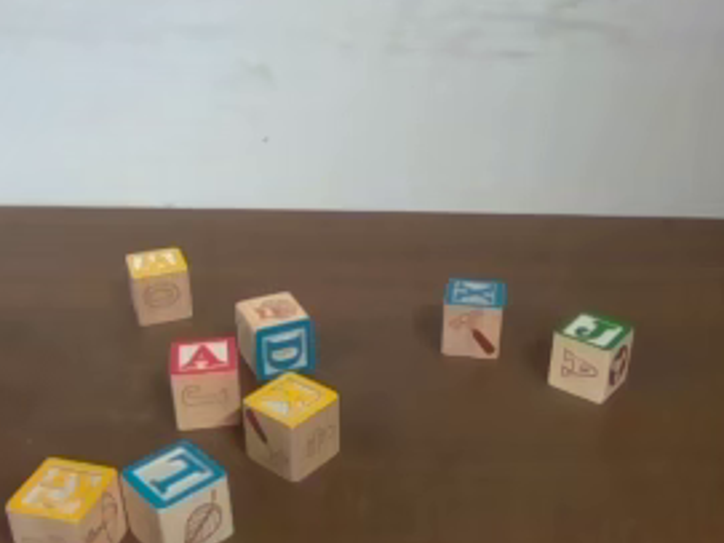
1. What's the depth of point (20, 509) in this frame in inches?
12.4 inches.
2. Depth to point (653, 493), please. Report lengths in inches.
14.3 inches.
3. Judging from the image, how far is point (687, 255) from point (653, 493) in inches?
10.1 inches.
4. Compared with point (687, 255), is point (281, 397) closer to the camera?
Yes.
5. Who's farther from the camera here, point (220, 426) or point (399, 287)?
Point (399, 287).
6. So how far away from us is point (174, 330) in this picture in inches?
19.3 inches.
